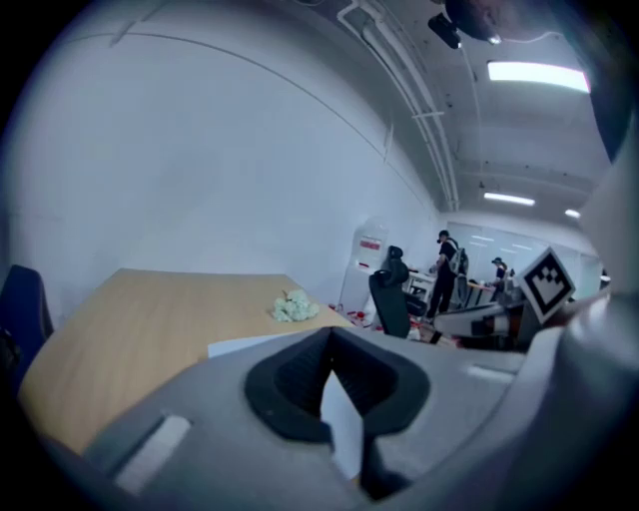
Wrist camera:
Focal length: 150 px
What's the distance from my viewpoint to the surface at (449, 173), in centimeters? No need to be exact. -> 227cm.
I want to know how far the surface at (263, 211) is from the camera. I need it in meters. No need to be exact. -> 0.89m.
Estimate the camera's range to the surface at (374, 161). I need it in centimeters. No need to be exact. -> 154cm.
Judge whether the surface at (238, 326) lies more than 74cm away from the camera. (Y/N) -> N.
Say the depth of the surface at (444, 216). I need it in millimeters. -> 4176mm.
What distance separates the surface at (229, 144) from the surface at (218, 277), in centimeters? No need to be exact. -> 77cm.
